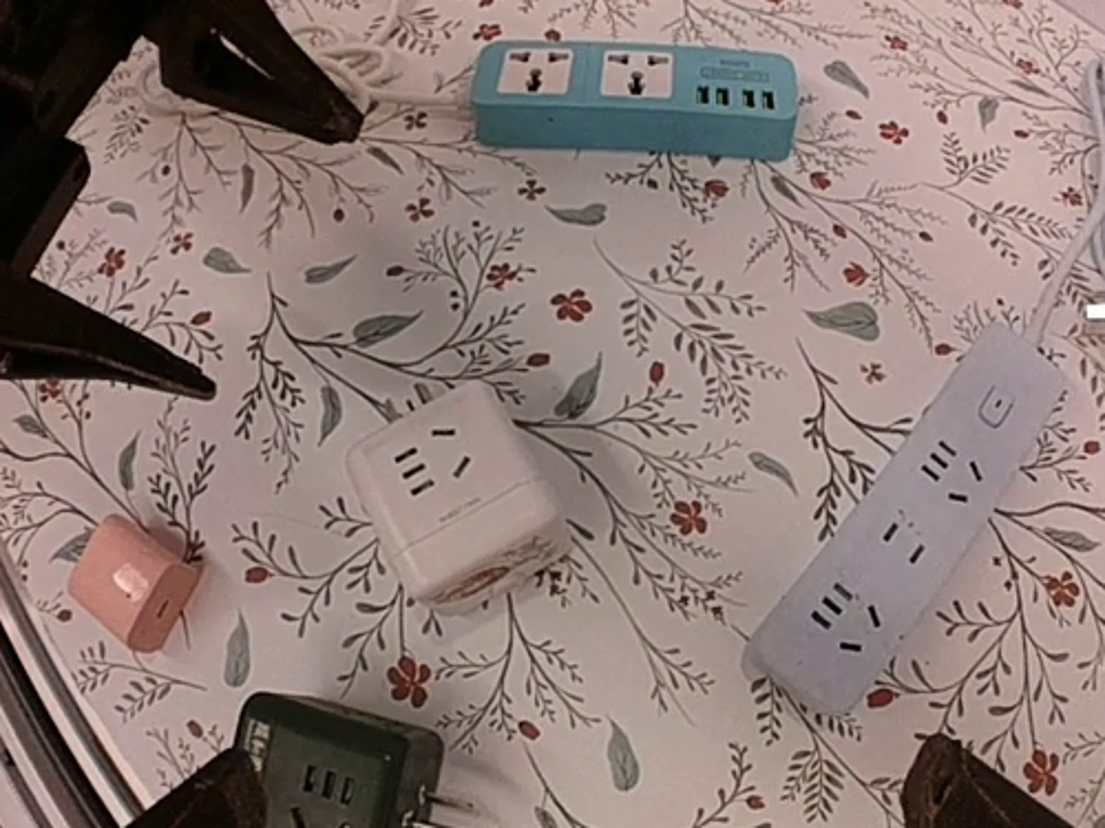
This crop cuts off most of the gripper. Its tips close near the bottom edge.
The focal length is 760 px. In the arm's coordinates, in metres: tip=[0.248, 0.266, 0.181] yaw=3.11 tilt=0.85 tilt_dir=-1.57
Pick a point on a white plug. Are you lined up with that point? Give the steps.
White plug: at (462, 506)
Where the gripper would land, going straight down: (606, 750)
Error right in the picture ≈ -0.040 m
Error up in the picture ≈ 0.078 m
Picture right, in the arm's axes = (cos(yaw), sin(yaw)) = (cos(3.11), sin(3.11)) = (-1.000, 0.032)
Picture up, in the arm's axes = (-sin(yaw), cos(yaw)) = (-0.032, -1.000)
Move = error right × picture right + error up × picture up = -0.040 × (-1.000, 0.032) + 0.078 × (-0.032, -1.000) = (0.038, -0.079) m
New position = tip + move = (0.248, 0.266) + (0.038, -0.079) = (0.286, 0.187) m
Distance to move = √(0.038² + (-0.079)²) = 0.088 m
Lined up (within 0.02 m)? 0.088 ≥ 0.02, so no
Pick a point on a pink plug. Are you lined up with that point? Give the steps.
Pink plug: at (133, 584)
Where the gripper would land, going straight down: (606, 750)
Error right in the picture ≈ -0.182 m
Error up in the picture ≈ 0.055 m
Picture right, in the arm's axes = (cos(yaw), sin(yaw)) = (cos(3.11), sin(3.11)) = (-1.000, 0.032)
Picture up, in the arm's axes = (-sin(yaw), cos(yaw)) = (-0.032, -1.000)
Move = error right × picture right + error up × picture up = -0.182 × (-1.000, 0.032) + 0.055 × (-0.032, -1.000) = (0.180, -0.061) m
New position = tip + move = (0.248, 0.266) + (0.180, -0.061) = (0.428, 0.205) m
Distance to move = √(0.180² + (-0.061)²) = 0.190 m
Lined up (within 0.02 m)? 0.190 ≥ 0.02, so no
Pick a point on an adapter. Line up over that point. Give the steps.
Adapter: at (865, 590)
Where the gripper would land, going straight down: (606, 750)
Error right in the picture ≈ 0.092 m
Error up in the picture ≈ 0.049 m
Picture right, in the arm's axes = (cos(yaw), sin(yaw)) = (cos(3.11), sin(3.11)) = (-1.000, 0.032)
Picture up, in the arm's axes = (-sin(yaw), cos(yaw)) = (-0.032, -1.000)
Move = error right × picture right + error up × picture up = 0.092 × (-1.000, 0.032) + 0.049 × (-0.032, -1.000) = (-0.094, -0.046) m
New position = tip + move = (0.248, 0.266) + (-0.094, -0.046) = (0.154, 0.220) m
Distance to move = √((-0.094)² + (-0.046)²) = 0.105 m
Lined up before moving (within 0.02 m)? 0.105 ≥ 0.02, so no
